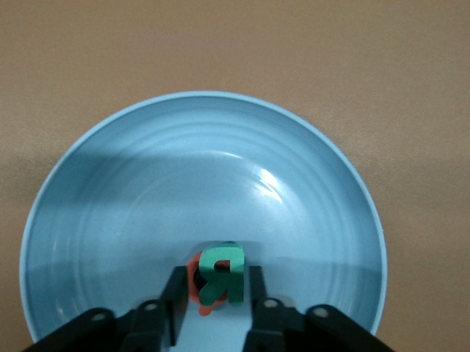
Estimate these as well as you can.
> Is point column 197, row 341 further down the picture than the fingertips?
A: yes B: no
A
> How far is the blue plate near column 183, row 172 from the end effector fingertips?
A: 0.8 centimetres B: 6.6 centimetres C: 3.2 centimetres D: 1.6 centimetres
B
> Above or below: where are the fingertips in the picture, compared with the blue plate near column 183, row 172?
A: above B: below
B
